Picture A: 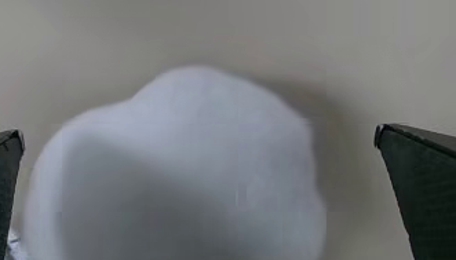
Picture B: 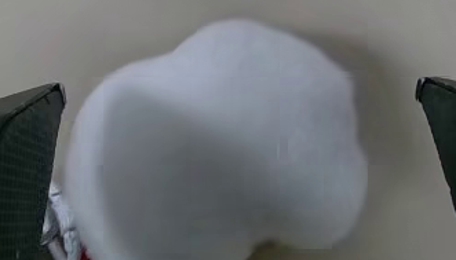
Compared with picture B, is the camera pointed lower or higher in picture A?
higher
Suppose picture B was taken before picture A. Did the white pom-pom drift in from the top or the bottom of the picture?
the top
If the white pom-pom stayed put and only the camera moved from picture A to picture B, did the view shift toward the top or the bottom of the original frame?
the bottom
